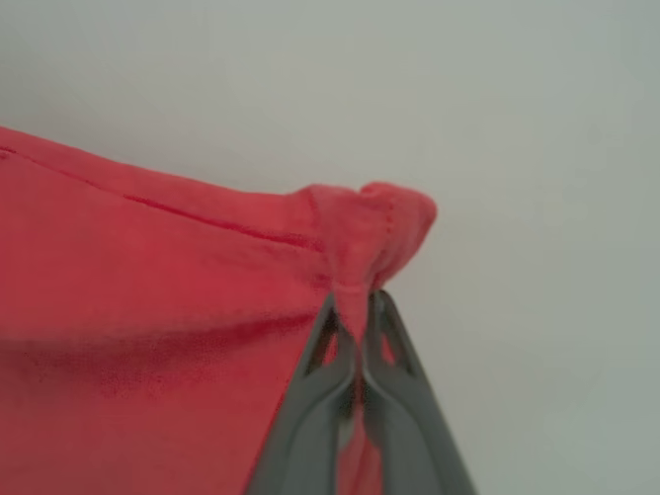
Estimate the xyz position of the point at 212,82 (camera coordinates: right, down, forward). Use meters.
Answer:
(-0.058, -0.082, 0.247)

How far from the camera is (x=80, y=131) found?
28.7 cm

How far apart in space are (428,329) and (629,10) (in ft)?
0.567

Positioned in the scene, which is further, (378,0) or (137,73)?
(137,73)

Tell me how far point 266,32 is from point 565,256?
0.174m

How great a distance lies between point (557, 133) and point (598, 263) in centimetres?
6.5

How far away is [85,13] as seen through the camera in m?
0.255

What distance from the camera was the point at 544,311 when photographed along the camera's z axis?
0.239m

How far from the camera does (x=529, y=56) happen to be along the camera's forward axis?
0.197 m

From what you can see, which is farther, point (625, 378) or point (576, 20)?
point (625, 378)

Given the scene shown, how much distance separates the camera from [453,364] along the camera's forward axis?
0.894 ft

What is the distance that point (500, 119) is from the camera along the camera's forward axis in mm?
210

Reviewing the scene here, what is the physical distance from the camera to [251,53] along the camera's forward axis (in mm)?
235

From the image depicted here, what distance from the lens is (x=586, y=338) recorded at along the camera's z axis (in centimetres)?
23.8

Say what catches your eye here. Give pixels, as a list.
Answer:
- garment [17, 319]

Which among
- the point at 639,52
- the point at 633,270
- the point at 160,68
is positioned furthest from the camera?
the point at 160,68

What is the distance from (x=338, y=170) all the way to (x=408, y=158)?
36 mm

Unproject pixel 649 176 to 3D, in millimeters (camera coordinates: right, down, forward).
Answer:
(135, -30, 199)
